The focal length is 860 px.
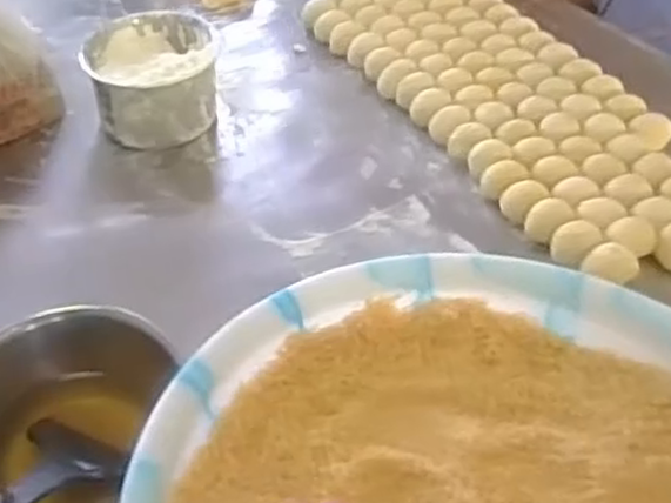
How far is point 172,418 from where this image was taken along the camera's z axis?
539 mm

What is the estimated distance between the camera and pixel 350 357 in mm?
619

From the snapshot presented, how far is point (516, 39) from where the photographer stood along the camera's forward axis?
1.024 meters

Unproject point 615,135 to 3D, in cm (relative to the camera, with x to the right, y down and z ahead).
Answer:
(26.6, -11.7, 91.0)

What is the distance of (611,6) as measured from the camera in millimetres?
2364

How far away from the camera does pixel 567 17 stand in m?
1.092

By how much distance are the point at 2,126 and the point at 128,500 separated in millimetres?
542

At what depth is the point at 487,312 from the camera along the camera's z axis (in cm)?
64.1

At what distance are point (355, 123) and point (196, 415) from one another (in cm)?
47.7

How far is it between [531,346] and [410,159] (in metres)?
0.317

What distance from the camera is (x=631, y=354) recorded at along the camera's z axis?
62.1 cm

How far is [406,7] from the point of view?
3.470 feet

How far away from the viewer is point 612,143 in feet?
2.974

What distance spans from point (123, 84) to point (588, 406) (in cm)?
51.7

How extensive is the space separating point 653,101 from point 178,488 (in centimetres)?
67.1

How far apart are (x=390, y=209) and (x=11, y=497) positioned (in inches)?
17.31

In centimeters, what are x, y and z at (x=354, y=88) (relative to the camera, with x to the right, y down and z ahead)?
(1.7, -18.8, 100.3)

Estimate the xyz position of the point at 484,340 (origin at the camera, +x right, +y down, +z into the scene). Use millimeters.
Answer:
(98, 59, 634)
